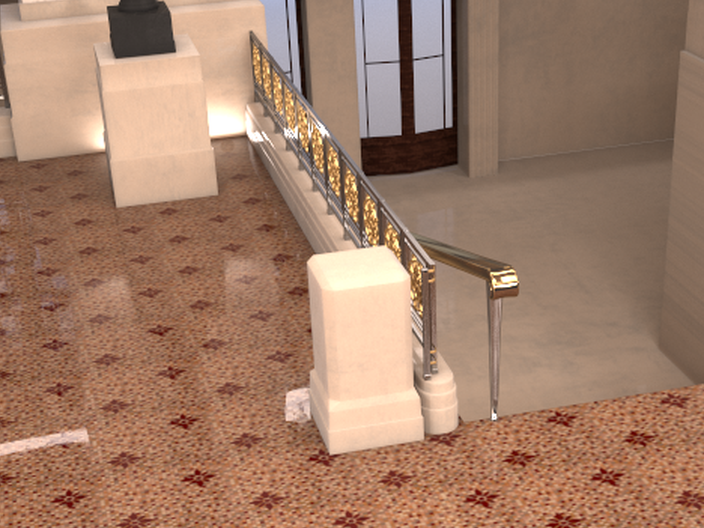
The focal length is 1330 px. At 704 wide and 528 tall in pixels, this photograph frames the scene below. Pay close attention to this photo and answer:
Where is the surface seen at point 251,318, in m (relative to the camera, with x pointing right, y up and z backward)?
(-0.55, -0.30, -7.35)

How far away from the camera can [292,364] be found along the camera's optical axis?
22.3ft

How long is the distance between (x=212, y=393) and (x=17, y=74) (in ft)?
14.4

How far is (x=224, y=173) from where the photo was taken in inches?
382

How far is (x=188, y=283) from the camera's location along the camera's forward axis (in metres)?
7.85

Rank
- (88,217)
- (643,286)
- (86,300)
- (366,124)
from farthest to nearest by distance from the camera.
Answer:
(366,124)
(643,286)
(88,217)
(86,300)

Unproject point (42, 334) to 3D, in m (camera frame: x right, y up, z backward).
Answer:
(-1.70, -0.39, -7.29)

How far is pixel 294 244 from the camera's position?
835 cm

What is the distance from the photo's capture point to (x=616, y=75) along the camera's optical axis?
62.8 ft

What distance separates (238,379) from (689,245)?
22.8 ft

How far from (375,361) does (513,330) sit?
8.31 m

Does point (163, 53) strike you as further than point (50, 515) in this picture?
Yes

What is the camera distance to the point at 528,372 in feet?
42.9

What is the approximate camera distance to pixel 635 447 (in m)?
5.85

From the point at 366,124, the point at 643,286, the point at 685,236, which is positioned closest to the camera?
the point at 685,236

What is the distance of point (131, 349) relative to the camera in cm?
705

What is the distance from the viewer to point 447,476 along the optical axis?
5.71 metres

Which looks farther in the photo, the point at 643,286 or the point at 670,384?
the point at 643,286

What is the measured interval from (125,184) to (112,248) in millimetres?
797

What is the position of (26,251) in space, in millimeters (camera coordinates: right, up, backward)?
(-2061, 69, -8463)

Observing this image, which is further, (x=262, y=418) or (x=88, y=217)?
(x=88, y=217)

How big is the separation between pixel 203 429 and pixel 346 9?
11957 mm

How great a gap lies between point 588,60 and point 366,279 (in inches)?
549
